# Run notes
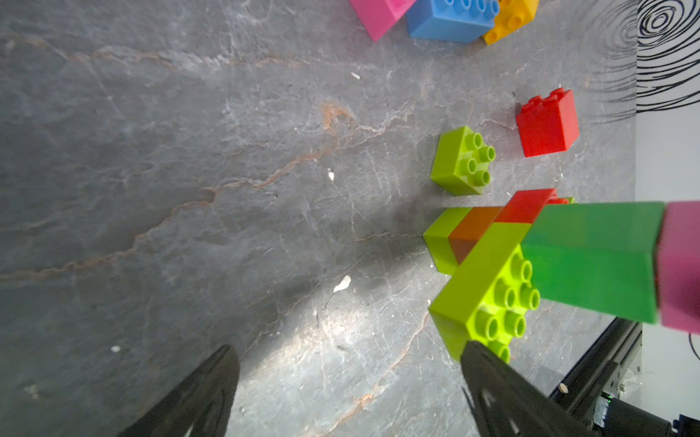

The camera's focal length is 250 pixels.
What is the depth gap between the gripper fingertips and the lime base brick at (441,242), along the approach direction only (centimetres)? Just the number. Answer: 6.9
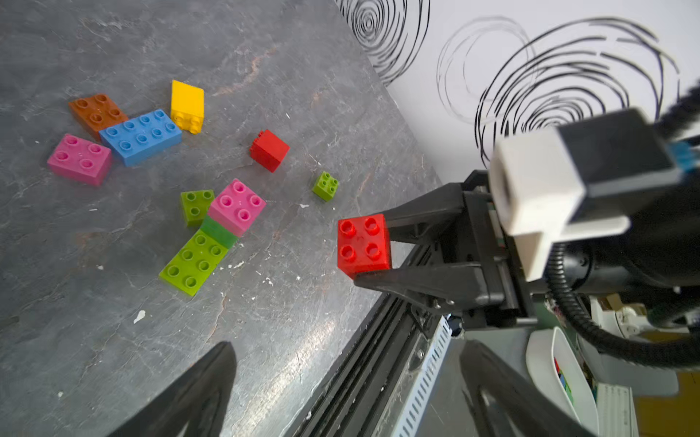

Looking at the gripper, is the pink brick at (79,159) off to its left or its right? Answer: left
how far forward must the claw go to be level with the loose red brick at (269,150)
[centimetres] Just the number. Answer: 27.6
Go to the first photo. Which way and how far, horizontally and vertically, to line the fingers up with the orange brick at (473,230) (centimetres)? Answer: right: 7.3, then up: 1.8
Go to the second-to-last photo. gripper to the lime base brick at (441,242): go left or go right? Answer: right
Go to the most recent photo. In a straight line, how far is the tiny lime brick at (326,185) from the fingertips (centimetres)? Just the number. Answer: 31.2
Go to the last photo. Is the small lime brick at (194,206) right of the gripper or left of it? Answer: left
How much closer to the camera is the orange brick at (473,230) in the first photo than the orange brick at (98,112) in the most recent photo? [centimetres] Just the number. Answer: 10.0
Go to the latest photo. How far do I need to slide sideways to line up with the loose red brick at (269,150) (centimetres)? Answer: left: 10.5
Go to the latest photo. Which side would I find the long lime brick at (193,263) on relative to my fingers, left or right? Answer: left
